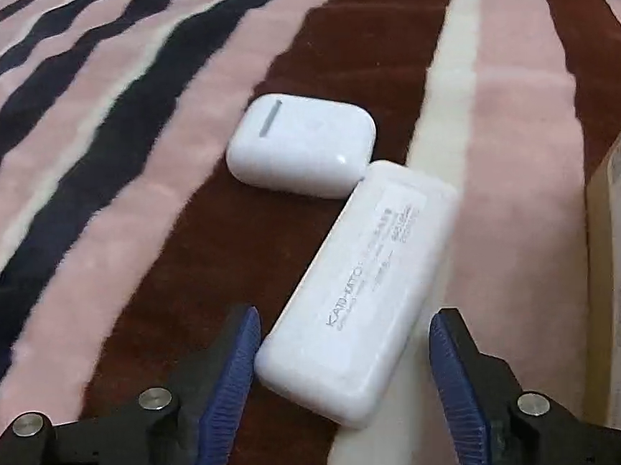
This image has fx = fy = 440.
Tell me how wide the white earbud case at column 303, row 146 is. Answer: That'd be about 5.2 cm.
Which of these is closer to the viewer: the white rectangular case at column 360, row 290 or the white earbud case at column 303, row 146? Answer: The white rectangular case, I think.
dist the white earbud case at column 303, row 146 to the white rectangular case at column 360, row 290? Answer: My estimate is 6.0 cm.
